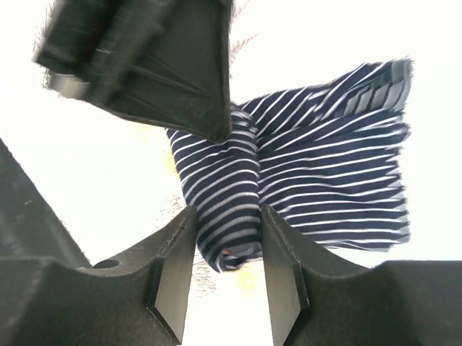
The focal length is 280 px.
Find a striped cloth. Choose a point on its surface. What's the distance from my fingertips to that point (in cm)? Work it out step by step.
Where the fingertips would meet: pixel (228, 212), depth ≈ 14.9 cm
Striped cloth: pixel (310, 151), depth ≈ 17.5 cm
Forward = object depth - fingertip depth = 17.5 - 14.9 = 2.6 cm
Right of the fingertips ≈ 5.0 cm
Down from the fingertips ≈ -3.4 cm
Straight-line distance = √(forward² + right² + down²) = √(2.6² + 5.0² + (-3.4)²) = 6.6 cm
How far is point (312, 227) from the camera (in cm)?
17.4
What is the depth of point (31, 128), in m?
0.232
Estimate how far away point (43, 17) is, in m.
0.214
